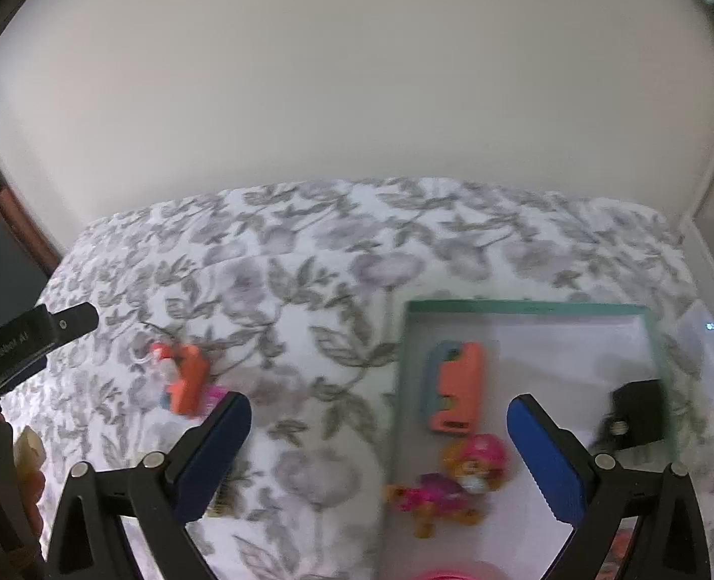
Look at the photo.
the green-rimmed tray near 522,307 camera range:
22.7 centimeters
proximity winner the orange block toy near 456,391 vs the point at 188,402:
the orange block toy near 456,391
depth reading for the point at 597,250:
27.0 centimeters
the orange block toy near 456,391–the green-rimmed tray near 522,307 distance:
9.1 centimeters
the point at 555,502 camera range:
5.9 centimeters
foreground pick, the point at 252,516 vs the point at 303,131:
the point at 252,516
